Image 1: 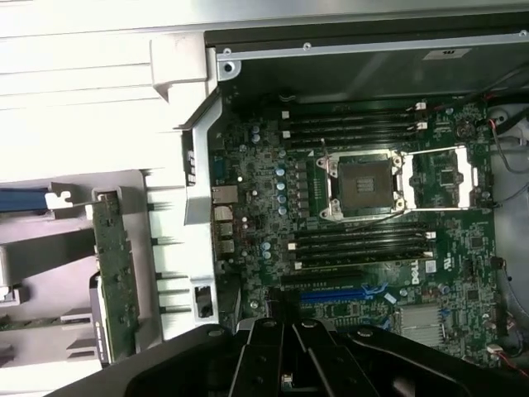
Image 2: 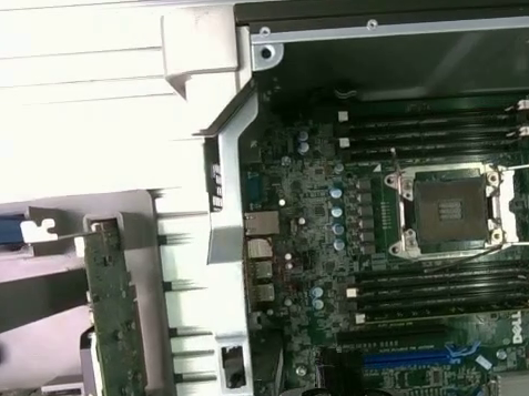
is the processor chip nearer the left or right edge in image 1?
Right

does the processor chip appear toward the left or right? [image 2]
Right

